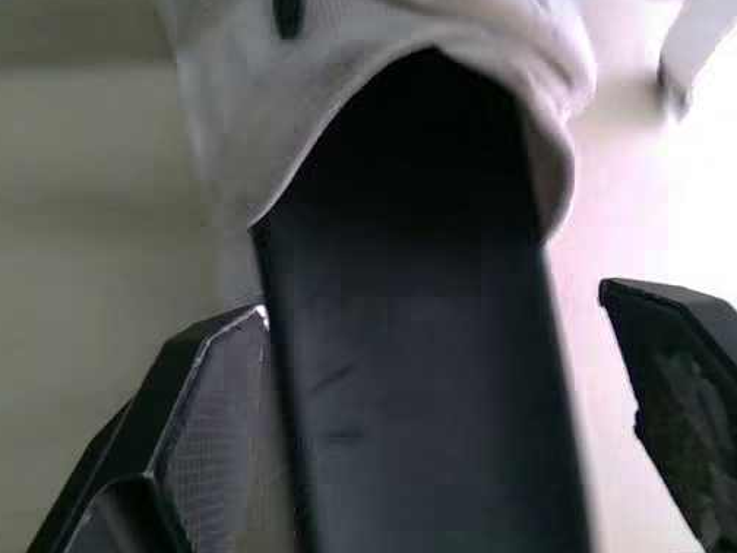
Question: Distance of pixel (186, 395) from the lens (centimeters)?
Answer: Around 7.0 centimeters.

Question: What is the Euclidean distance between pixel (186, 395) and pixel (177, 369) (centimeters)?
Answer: ~0.5 centimeters

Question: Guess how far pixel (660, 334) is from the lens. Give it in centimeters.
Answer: 8.0 centimeters from the camera.

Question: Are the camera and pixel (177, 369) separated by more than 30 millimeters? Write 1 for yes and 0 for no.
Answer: 1

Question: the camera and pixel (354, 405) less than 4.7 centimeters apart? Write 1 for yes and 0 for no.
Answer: 0

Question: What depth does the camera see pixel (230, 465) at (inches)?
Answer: 3.3 inches, roughly.

